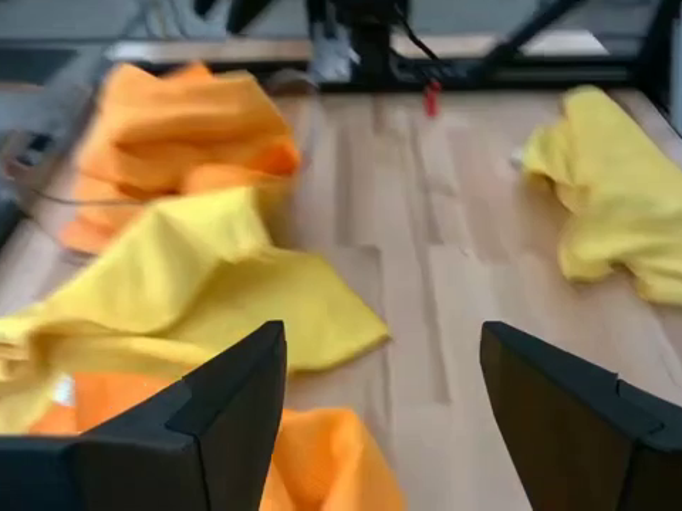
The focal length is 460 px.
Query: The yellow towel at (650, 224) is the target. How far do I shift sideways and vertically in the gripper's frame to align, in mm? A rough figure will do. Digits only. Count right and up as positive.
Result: [254, -51]
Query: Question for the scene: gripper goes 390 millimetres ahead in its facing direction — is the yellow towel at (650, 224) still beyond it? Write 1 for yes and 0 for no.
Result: 0
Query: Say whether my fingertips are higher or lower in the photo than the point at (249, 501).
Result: higher
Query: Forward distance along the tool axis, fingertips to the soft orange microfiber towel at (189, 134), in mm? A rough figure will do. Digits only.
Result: 289
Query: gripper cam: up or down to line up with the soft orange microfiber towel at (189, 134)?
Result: up
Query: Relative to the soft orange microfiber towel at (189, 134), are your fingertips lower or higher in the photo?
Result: lower
